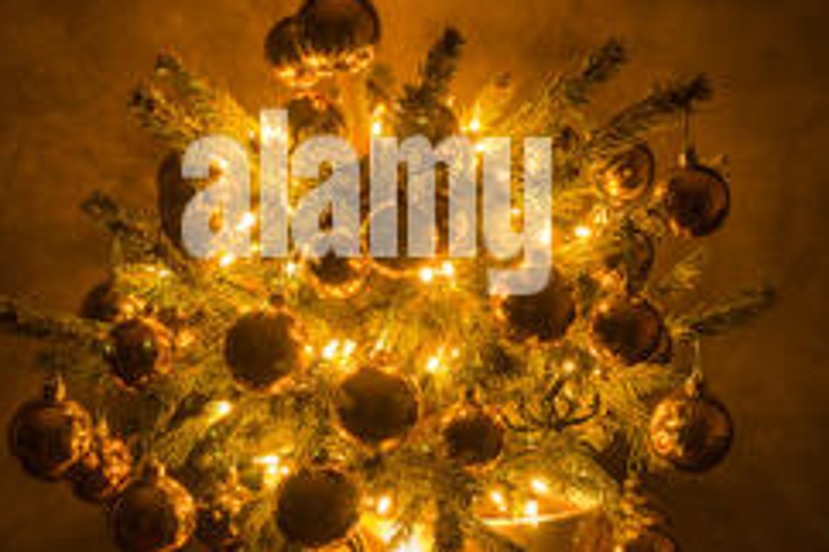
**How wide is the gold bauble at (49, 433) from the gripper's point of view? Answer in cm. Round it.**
4 centimetres

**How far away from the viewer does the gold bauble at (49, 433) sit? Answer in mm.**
891 millimetres

